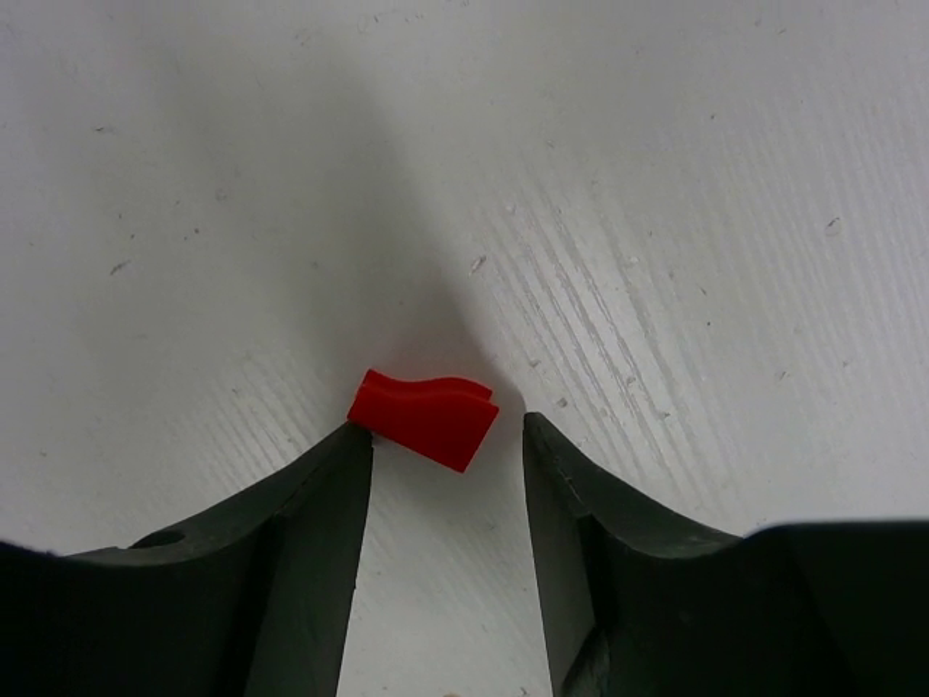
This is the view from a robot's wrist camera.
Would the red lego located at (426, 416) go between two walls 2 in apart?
Yes.
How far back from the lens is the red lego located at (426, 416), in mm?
140
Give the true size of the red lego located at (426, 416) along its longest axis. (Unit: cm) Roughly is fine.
3
